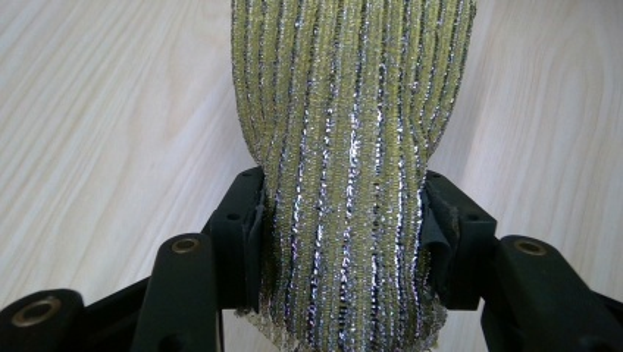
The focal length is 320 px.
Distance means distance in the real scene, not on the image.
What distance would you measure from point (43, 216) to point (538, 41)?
266 mm

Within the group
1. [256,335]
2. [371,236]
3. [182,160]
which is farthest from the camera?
[182,160]

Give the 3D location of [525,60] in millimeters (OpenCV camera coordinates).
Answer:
(112, -61, 166)

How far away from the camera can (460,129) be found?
156 millimetres

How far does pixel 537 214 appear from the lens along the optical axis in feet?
0.469

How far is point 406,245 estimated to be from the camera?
75mm

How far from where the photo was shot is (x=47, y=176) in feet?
0.517

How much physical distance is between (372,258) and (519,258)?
0.029 m

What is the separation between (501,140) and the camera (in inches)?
6.05

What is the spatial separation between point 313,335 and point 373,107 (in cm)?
5.5

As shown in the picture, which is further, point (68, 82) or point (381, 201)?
point (68, 82)

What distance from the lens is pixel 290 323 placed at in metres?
0.076

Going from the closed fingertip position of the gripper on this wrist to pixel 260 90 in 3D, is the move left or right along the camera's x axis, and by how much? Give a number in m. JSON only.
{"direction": "left", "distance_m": 0.023}

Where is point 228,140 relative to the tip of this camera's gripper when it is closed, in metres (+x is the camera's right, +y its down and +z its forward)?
(-0.051, -0.026, 0.046)

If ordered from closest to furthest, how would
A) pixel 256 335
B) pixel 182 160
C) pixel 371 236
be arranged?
pixel 371 236 < pixel 256 335 < pixel 182 160

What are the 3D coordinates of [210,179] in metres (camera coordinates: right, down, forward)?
(-0.049, 0.002, 0.154)

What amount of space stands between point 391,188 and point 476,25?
14.7 centimetres

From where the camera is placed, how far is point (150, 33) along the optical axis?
0.180 metres

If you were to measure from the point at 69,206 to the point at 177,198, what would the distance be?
0.053m

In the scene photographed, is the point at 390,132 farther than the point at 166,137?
No

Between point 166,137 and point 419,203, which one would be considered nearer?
point 419,203

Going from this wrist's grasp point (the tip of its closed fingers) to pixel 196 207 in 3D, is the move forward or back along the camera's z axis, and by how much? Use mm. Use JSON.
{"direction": "forward", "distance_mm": 37}

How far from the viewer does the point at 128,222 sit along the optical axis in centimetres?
15.0

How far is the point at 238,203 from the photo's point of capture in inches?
3.08

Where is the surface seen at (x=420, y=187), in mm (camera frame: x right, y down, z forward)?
(27, 3, 79)

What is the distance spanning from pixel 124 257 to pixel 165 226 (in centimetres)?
2.2

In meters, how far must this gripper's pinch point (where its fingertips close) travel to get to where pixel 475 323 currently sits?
0.081
